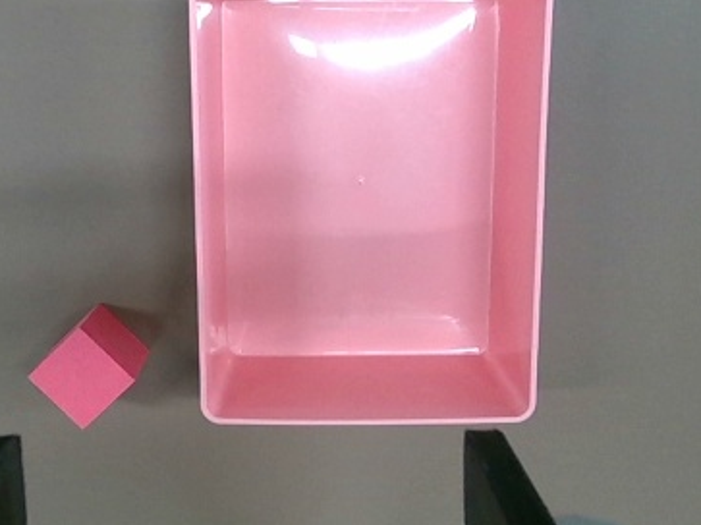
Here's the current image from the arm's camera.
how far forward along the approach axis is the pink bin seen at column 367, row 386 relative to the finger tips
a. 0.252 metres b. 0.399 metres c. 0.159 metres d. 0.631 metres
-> b
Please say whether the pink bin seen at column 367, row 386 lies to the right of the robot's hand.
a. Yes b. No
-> a
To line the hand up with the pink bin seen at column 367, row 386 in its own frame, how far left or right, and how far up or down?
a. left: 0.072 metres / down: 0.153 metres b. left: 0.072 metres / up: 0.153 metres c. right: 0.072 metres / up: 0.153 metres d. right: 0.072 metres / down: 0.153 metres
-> d
